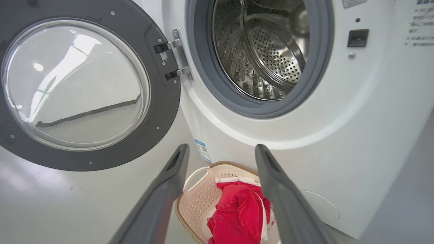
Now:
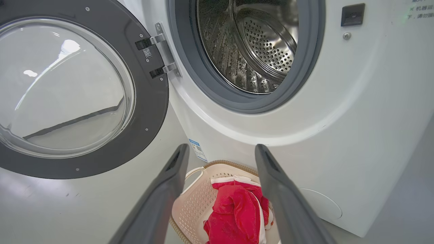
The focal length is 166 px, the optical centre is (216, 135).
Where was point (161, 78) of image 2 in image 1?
[175, 81]
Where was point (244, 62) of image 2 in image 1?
[252, 68]
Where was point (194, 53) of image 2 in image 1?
[207, 59]
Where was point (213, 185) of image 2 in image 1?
[217, 185]
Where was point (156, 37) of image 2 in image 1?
[173, 42]
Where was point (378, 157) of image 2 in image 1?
[375, 163]
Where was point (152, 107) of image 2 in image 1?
[164, 107]
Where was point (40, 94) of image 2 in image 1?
[64, 90]
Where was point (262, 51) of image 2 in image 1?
[269, 58]
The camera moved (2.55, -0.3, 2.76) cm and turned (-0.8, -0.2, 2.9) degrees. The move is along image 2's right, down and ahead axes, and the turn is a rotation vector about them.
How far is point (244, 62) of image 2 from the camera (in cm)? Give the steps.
In image 1: (252, 68)
Lens distortion: small
Corrected for the turn = (252, 68) rotated by (0.8, 0.2, -2.9) degrees = (249, 63)
Parallax in x = 249 - 244 = 5 px, too small to triangulate
Estimated depth ~ 72.0 cm
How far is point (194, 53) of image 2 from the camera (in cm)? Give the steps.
In image 1: (207, 59)
Lens distortion: small
Corrected for the turn = (207, 59) rotated by (0.8, 0.2, -2.9) degrees = (204, 57)
Parallax in x = 204 - 194 = 10 px
Pixels from centre = 204 - 216 = -12 px
Depth = (focal length * move right - pixels from centre * move ahead) / parallax = (166 * 2.55 - (-12) * 2.76) / 10 = (423.3 - (-33.12)) / 10 = 456.42 / 10 = 45.6 cm
